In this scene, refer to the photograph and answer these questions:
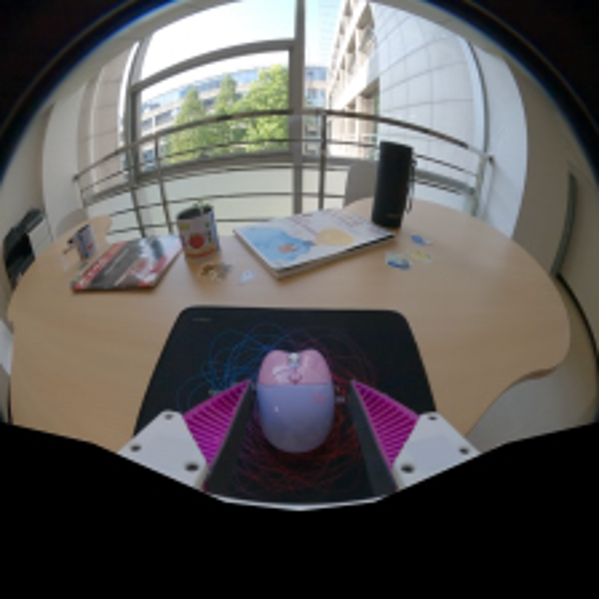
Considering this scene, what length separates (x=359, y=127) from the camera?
1.255 m

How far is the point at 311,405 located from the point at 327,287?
205 millimetres

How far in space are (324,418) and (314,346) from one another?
0.101m

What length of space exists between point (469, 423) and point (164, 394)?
320 mm

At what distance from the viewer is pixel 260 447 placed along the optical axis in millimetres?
166

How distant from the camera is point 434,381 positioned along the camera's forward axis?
214 millimetres

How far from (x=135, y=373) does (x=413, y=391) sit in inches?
12.09

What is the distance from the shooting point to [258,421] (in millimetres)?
188

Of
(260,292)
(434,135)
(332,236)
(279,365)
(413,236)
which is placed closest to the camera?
(279,365)

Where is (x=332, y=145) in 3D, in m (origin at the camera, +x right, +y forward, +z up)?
(0.228, 1.358, 1.058)

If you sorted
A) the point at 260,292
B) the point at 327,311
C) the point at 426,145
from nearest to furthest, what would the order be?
the point at 327,311, the point at 260,292, the point at 426,145

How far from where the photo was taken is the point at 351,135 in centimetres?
130.2

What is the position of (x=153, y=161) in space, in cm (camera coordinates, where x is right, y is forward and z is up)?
(-126.6, 145.2, 118.6)

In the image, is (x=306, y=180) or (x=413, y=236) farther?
(x=306, y=180)

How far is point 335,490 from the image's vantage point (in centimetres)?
13.6

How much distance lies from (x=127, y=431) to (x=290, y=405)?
17.8 cm

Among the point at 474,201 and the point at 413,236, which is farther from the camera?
the point at 474,201

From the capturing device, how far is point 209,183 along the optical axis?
62.51 inches

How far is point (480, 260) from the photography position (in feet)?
1.424

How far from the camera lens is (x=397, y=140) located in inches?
51.47

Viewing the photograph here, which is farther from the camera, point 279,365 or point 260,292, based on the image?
point 260,292

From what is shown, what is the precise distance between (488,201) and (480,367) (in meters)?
1.908

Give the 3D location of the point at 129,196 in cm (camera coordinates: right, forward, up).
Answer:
(-165.8, 164.4, 99.5)
